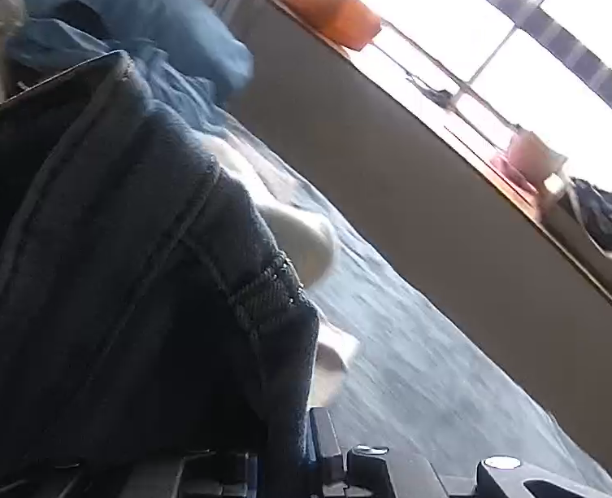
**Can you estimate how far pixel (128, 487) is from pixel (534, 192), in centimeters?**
196 centimeters

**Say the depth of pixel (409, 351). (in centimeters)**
88 centimeters

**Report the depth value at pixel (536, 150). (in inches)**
76 inches

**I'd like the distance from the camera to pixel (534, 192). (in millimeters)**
1869 millimeters

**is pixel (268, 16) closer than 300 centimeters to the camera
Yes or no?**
yes

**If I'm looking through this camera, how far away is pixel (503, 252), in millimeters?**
1643 millimeters

